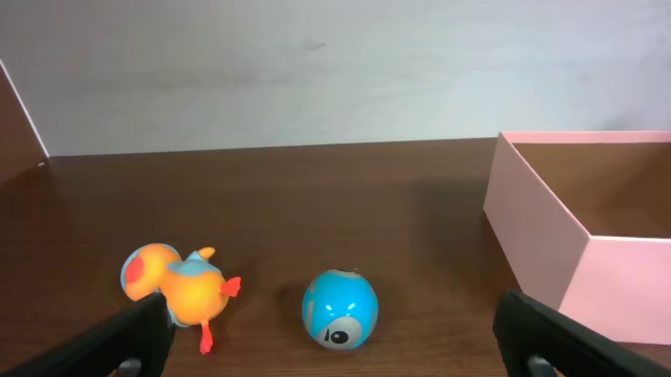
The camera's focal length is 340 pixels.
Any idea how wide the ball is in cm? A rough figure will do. about 6 cm
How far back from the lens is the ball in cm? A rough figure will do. about 24 cm
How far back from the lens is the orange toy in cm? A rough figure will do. about 27 cm
